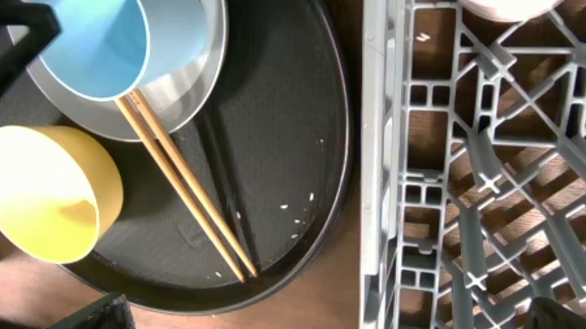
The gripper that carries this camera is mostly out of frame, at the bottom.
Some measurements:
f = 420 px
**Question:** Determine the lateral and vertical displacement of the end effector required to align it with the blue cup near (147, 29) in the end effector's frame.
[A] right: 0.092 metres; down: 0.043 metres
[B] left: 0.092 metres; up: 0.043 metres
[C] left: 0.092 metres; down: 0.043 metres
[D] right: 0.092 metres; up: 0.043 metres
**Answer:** B

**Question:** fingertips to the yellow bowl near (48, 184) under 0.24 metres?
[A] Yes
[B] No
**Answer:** B

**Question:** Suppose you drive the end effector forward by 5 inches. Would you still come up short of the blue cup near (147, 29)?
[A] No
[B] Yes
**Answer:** B

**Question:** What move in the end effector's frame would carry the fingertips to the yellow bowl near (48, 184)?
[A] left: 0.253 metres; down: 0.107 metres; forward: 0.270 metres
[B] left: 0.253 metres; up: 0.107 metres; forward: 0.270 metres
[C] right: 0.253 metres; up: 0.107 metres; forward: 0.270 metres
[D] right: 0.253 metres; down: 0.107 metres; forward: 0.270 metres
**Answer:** A

